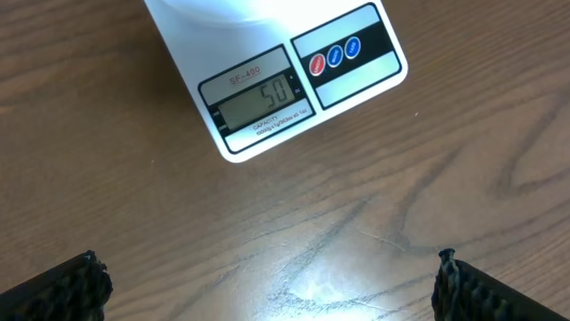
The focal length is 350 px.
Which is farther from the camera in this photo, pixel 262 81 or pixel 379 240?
pixel 379 240

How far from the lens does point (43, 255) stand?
0.247 metres

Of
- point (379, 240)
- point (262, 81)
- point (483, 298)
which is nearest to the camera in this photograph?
point (483, 298)

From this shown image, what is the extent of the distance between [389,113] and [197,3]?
0.160 metres

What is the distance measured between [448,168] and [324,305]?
0.463 ft

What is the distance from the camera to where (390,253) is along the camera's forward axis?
26.8 cm

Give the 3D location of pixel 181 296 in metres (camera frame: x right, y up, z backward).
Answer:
(-0.076, -0.100, -0.254)

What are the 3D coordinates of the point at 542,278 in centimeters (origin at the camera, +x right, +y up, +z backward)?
(20.0, -9.2, -27.7)

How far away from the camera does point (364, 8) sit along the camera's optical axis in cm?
25.2

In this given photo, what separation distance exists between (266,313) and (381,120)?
17.0 cm

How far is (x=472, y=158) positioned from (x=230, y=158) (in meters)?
0.187

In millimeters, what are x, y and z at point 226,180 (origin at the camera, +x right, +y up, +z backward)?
(-43, -15, -260)

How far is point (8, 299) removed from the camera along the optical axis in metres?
0.066

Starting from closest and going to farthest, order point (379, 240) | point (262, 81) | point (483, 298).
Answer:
point (483, 298) < point (262, 81) < point (379, 240)

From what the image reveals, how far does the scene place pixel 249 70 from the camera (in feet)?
0.798

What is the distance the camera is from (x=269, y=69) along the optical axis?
9.66 inches

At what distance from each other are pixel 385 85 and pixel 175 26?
155 millimetres

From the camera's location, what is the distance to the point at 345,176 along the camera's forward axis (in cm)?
26.7

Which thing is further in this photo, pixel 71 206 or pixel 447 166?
pixel 447 166

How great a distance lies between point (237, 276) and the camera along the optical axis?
258 mm

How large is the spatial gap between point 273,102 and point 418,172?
0.408ft

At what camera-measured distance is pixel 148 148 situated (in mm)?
256
